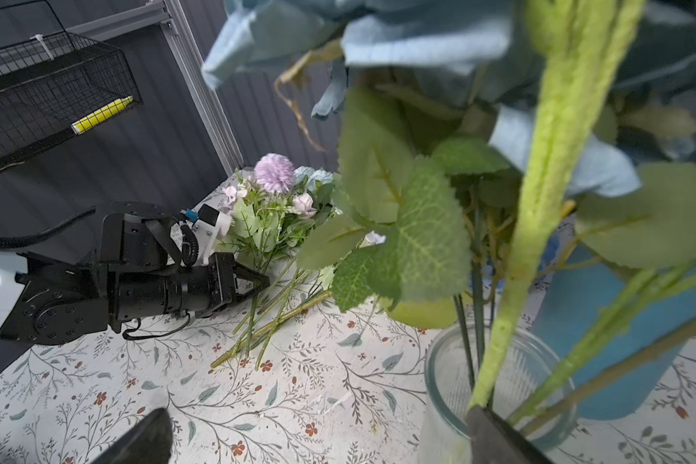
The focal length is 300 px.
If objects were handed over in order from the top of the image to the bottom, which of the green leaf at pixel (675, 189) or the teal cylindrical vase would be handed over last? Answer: The teal cylindrical vase.
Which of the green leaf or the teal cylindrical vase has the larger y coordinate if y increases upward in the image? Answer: The green leaf.
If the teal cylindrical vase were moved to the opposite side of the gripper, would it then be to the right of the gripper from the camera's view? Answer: No.
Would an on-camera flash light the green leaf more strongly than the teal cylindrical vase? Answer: Yes.
